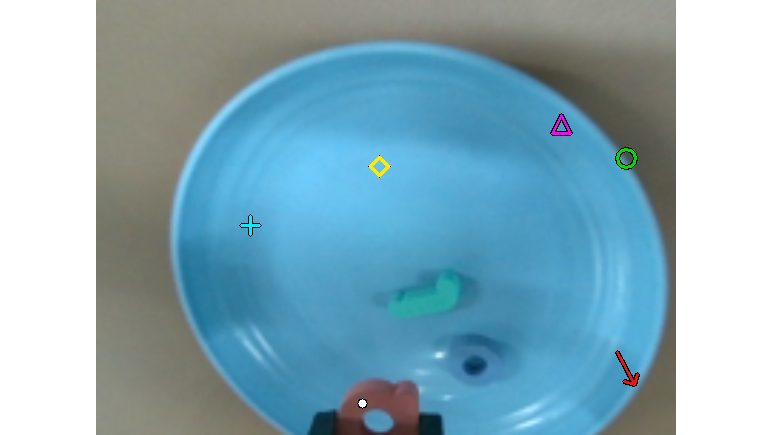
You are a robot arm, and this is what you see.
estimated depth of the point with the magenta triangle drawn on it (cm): 16.8
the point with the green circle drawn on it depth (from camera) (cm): 18.3
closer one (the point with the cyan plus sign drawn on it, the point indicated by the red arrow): point indicated by the red arrow
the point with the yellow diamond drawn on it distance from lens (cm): 20.1
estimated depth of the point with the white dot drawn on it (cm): 14.7
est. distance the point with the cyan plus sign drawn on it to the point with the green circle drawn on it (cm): 15.4
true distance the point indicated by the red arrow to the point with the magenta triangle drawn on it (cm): 10.5
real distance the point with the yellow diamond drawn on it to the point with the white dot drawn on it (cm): 9.3
